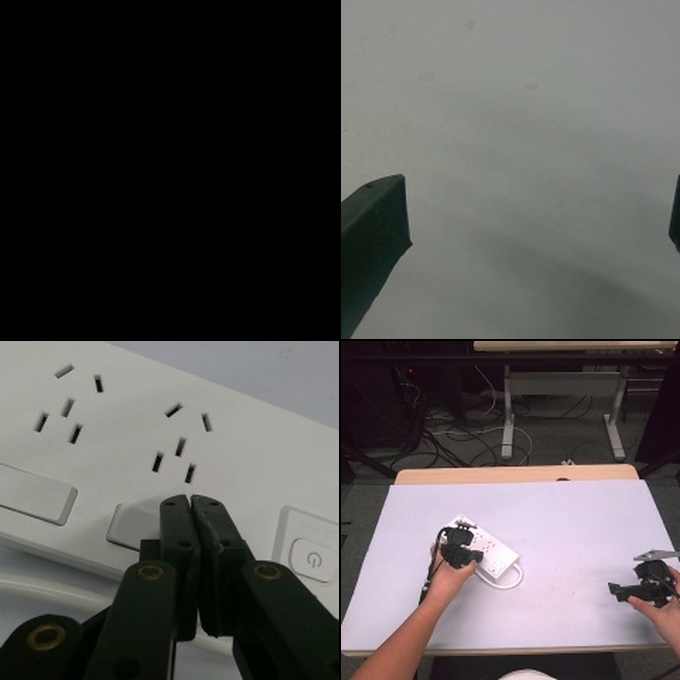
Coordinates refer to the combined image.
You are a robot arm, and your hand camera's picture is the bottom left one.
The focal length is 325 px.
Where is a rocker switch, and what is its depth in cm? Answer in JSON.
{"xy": [134, 523], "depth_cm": 11.1}
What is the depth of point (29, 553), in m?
0.127
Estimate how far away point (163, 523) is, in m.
0.087
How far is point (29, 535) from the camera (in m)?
0.105
